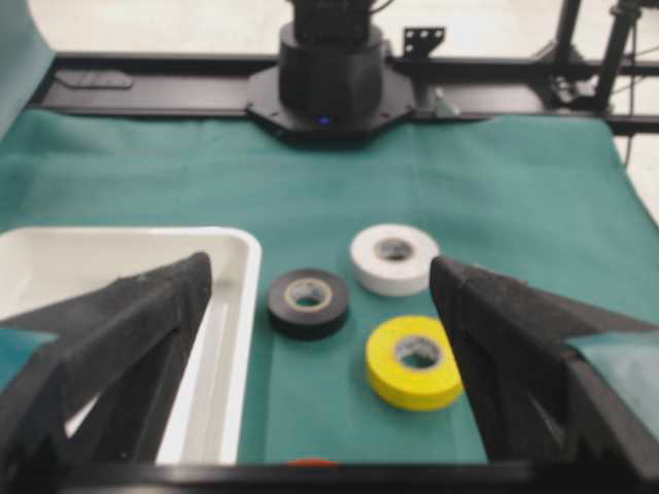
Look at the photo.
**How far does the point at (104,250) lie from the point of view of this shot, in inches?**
~21.9 in

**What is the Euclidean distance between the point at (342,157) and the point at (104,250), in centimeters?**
~28.8 cm

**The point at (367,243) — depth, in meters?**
~0.585 m

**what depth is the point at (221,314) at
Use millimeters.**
~535 mm

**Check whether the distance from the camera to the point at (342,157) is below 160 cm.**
yep

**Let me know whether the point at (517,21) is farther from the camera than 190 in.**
nope

